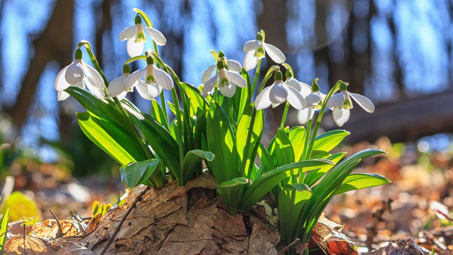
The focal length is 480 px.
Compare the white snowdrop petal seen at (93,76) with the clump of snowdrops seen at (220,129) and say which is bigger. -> The clump of snowdrops.
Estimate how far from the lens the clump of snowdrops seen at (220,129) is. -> Approx. 29 cm.
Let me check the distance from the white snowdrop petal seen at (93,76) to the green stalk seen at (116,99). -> Approx. 2 cm.
